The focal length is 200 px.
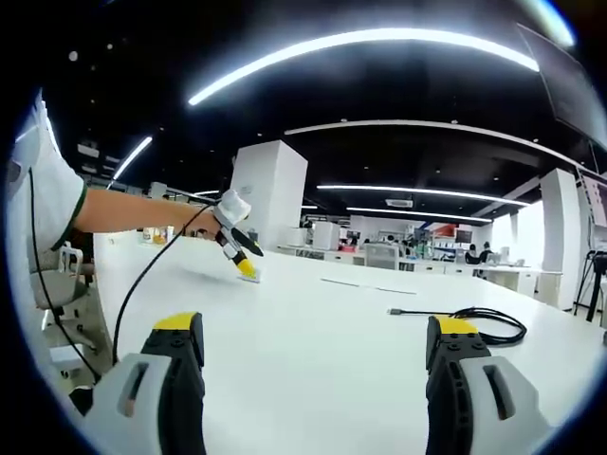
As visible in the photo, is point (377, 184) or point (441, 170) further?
point (377, 184)

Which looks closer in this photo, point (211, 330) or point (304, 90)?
point (211, 330)

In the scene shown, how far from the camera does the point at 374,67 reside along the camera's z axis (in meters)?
1.626

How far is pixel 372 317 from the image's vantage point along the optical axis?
12.30 inches

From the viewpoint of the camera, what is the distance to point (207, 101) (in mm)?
2305

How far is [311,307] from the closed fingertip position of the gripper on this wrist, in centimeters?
23.3

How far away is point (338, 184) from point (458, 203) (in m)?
3.587

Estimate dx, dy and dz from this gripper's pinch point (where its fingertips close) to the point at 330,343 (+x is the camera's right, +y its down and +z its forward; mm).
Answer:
(8, 78, 83)

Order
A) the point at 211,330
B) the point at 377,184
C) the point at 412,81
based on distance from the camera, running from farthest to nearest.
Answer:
1. the point at 377,184
2. the point at 412,81
3. the point at 211,330

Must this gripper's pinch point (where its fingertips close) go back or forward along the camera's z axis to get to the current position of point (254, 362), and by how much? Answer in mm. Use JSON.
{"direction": "forward", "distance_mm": 24}

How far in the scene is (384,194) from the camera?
16.434ft

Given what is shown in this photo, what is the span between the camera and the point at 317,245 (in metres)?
2.835

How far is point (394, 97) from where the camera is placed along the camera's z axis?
79.93 inches

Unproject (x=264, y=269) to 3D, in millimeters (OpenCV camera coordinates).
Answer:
(-180, 138, 691)

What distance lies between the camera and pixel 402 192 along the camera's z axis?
4.826 meters

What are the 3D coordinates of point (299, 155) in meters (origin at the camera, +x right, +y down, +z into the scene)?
(-0.312, -1.520, 3.848)

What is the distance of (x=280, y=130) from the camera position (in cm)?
316.2

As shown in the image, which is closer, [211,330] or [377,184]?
[211,330]

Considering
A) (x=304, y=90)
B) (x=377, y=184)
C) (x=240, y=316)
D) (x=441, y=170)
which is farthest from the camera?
(x=377, y=184)

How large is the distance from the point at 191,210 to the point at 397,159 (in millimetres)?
3997

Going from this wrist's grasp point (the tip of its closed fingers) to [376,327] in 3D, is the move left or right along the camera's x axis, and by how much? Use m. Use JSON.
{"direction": "right", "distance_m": 0.081}

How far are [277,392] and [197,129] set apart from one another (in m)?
4.223

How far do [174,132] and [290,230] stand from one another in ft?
10.595

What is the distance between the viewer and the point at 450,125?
2.012 m

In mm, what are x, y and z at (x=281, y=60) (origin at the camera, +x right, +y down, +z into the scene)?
(-338, -1727, 1452)

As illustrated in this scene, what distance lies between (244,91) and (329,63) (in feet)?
4.154

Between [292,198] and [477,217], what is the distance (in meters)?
5.446
